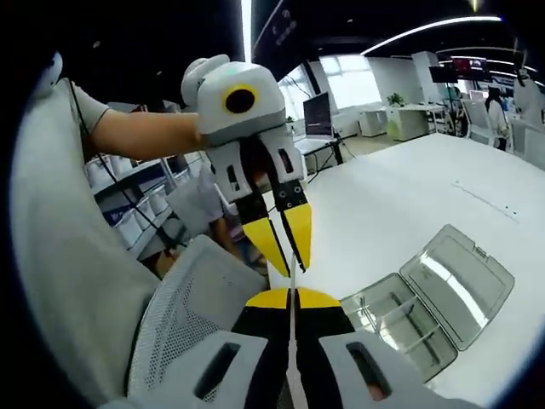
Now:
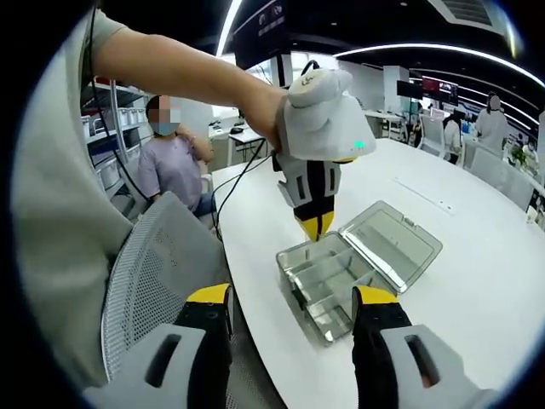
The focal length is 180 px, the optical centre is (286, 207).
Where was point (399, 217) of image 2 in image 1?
[470, 246]
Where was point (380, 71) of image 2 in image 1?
[410, 60]
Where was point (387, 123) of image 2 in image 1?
[431, 115]
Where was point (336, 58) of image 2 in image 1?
[364, 56]
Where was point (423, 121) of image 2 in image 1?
[466, 106]
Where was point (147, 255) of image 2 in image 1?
[176, 310]
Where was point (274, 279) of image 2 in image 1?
hidden
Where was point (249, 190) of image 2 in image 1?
hidden
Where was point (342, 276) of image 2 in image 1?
[401, 325]
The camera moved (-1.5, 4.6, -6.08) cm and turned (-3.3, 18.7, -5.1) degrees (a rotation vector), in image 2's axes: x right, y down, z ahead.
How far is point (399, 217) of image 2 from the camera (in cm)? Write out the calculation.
In image 1: (470, 246)
Lens distortion: too large to triangulate
Depth ≈ 28.7 cm
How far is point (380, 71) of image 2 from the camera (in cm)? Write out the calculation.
In image 1: (410, 60)
Lens distortion: too large to triangulate
Depth ≈ 390.7 cm
